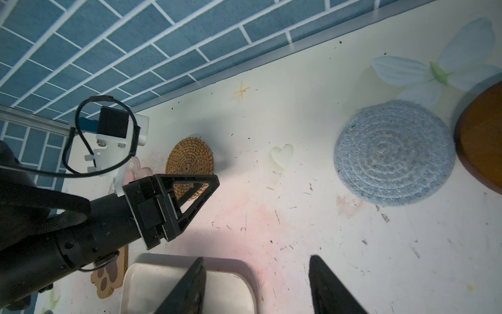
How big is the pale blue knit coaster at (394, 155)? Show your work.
True size: about 10.8 cm
Edge pixels: (379, 104), (408, 204)
Apparent size = sqrt((408 - 379)^2 + (204 - 104)^2) = 104 px
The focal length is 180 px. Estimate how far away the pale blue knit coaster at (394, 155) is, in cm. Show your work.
Distance = focal length * true size / apparent size = 180 * 10.8 / 104 = 18.7 cm
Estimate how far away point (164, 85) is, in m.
0.416
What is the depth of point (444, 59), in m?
0.193
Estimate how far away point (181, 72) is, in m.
0.376
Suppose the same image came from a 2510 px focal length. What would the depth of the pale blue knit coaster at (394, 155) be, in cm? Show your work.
Distance = focal length * true size / apparent size = 2510 * 10.8 / 104 = 260.7 cm
